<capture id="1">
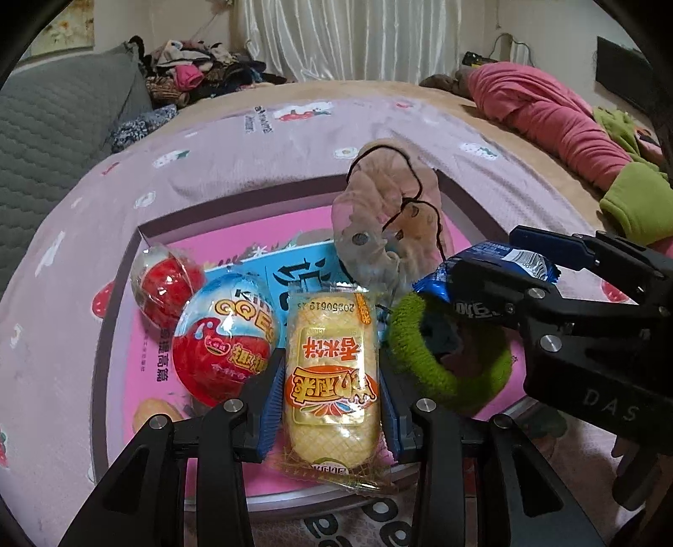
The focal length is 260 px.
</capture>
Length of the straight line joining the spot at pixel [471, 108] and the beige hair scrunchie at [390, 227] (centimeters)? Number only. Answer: 91.5
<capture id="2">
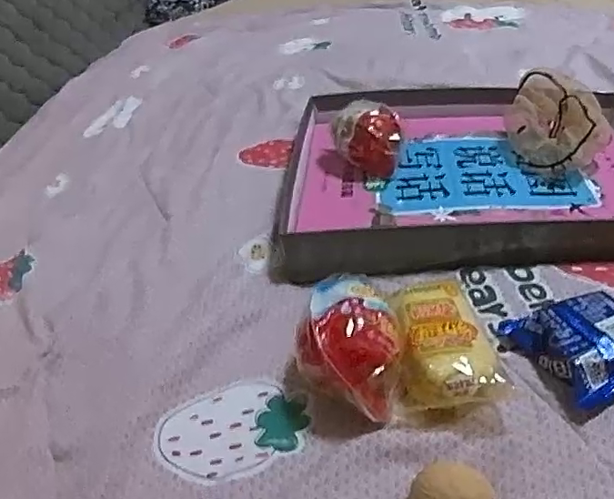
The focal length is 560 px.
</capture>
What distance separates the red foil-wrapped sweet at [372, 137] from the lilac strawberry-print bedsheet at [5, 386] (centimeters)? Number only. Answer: 31.5
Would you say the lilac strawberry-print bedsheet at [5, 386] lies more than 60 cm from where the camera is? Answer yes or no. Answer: No.
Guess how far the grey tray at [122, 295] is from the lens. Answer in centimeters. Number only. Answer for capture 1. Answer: 15.4
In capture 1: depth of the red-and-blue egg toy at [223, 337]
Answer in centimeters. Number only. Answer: 9.9
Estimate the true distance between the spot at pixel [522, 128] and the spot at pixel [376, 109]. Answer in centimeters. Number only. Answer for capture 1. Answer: 45.4
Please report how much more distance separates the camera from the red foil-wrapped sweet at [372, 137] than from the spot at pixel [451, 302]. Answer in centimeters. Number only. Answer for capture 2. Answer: 14.9
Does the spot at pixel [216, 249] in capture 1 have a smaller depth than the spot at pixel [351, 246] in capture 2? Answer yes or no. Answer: Yes.
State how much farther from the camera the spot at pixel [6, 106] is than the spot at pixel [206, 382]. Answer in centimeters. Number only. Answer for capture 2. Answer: 47.5
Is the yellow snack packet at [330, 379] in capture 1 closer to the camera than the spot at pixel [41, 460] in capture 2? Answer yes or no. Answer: Yes.
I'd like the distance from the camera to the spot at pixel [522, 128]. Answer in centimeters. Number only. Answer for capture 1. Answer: 48.9
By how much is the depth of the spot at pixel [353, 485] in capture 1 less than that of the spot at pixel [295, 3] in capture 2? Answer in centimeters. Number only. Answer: 102.7
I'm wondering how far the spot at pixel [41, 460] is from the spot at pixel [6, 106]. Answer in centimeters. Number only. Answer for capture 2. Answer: 68.8
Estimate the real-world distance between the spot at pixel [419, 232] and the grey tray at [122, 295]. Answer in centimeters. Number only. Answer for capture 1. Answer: 22.3
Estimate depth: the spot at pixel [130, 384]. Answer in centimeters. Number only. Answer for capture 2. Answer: 29.7
